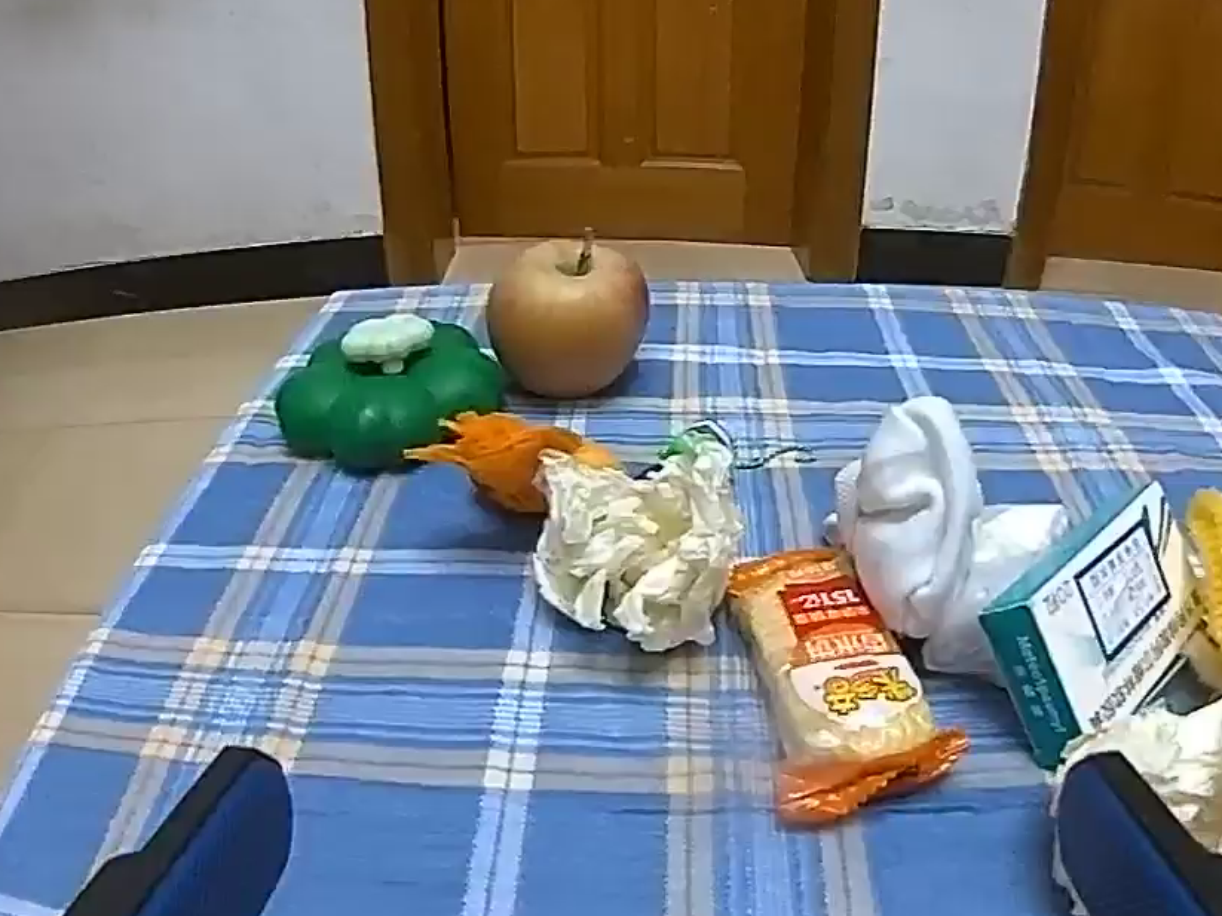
| the apple at x=572, y=305 est. width | 6.6 centimeters |
| camera-nearest of the apple at x=572, y=305 and the orange snack wrapper at x=844, y=694 | the orange snack wrapper |
